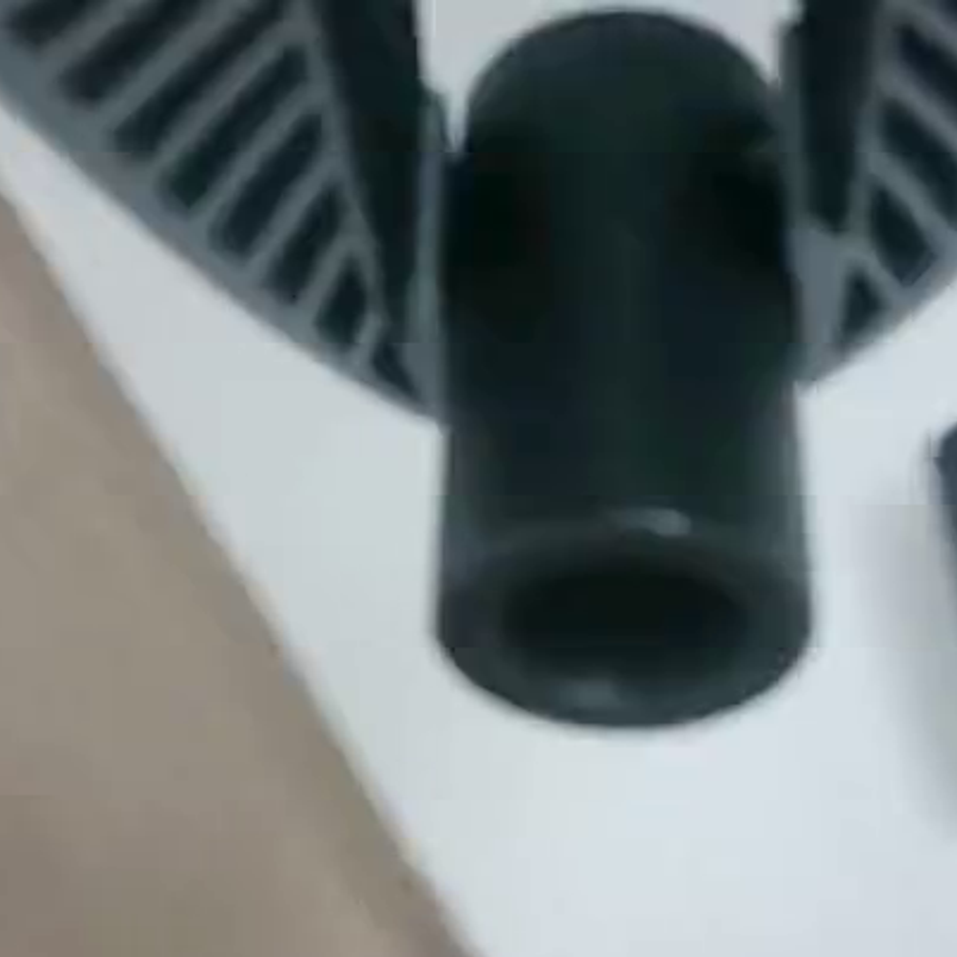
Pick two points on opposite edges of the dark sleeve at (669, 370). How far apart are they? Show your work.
True size ≈ 3.8 cm
Edges: (446, 370), (796, 370)
Apparent size = 796 - 446 = 350 px
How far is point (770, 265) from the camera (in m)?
0.12
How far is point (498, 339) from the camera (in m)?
0.11
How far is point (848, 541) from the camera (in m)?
0.26
